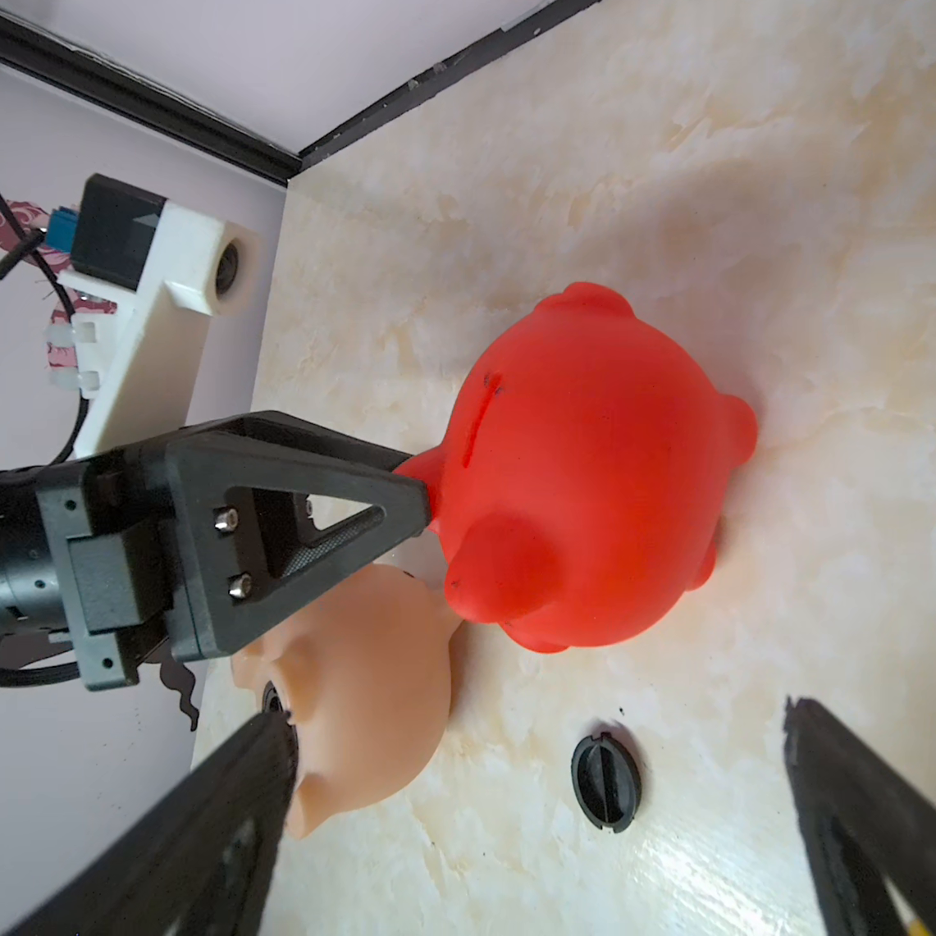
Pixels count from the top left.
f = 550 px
Q: What left-right shift would put the TCP in line with the red pig at (x=581, y=466)?
A: 1.2 cm to the right
Q: how far away is the red pig at (x=581, y=466) from the camera in this shot
A: 16.0 cm
B: 11.2 cm
A: A
